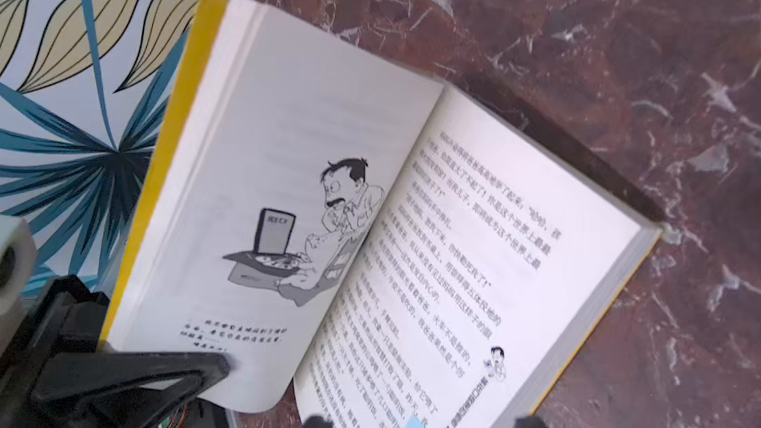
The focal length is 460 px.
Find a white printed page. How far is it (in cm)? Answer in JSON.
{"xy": [313, 137], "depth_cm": 20.7}
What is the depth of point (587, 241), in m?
0.196
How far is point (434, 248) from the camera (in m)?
0.248
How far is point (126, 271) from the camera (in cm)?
21.3
